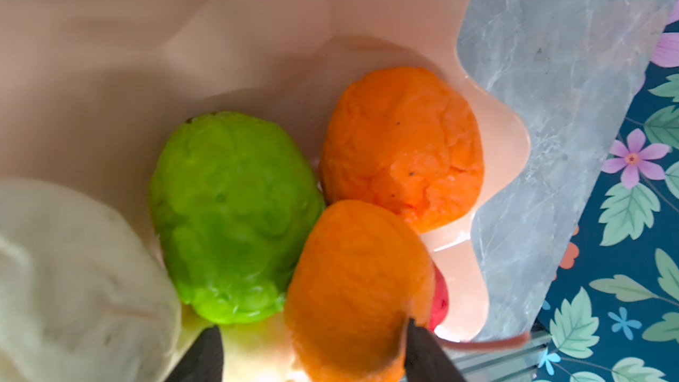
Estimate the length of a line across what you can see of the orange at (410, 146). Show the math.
True span ≈ 6.0 cm
Endpoints: (331, 119), (483, 172)
Span in the image = √((483 − 331)² + (172 − 119)²) = 161 px
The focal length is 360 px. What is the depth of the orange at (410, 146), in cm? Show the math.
Distance from the camera = focal length × true span / span in the image = 360 × 6.0 / 161 = 13.4 cm
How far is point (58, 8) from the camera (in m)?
0.080
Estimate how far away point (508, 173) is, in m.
0.175
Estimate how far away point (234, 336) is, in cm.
12.7
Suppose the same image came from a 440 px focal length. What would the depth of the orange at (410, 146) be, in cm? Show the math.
Distance from the camera = focal length × true span / span in the image = 440 × 6.0 / 161 = 16.4 cm
